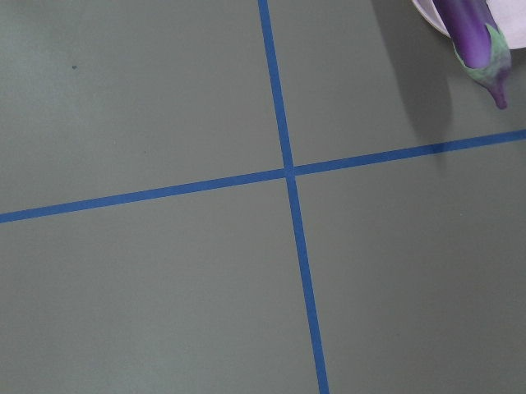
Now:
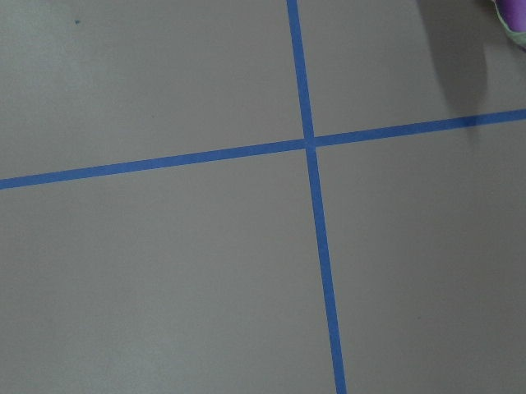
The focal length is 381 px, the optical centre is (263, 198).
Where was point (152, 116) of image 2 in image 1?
[143, 152]
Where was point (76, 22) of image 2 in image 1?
[73, 67]
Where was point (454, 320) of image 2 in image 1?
[432, 336]
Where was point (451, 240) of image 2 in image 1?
[425, 260]
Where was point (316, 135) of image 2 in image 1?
[295, 164]
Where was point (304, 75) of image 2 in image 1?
[282, 110]
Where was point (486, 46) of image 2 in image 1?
[449, 78]
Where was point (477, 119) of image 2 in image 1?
[444, 146]
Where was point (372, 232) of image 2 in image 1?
[351, 254]
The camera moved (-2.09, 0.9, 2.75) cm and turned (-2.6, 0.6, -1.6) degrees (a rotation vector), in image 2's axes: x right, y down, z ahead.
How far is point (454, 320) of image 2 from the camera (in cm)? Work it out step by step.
Same point in image 1: (432, 336)
Lens distortion: small
Without the rotation = (432, 336) rotated by (2.6, -0.6, 1.6) degrees = (421, 321)
Shift in x = 421 - 454 = -33 px
Pixels from centre = 421 - 263 = 158 px
Depth = (focal length × move right - pixels from centre × move ahead) / shift = (381 × (-2.09) - 158 × 2.75) / (-33) = (-796.29 - 434.5) / (-33) = -1230.79 / (-33) = 37.3 cm
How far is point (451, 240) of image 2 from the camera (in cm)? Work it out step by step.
Same point in image 1: (425, 260)
Lens distortion: small
Without the rotation = (425, 260) rotated by (2.6, -0.6, 1.6) degrees = (418, 247)
Shift in x = 418 - 451 = -33 px
Pixels from centre = 418 - 263 = 155 px
Depth = (focal length × move right - pixels from centre × move ahead) / shift = (381 × (-2.09) - 155 × 2.75) / (-33) = (-796.29 - 426.25) / (-33) = -1222.54 / (-33) = 37.0 cm
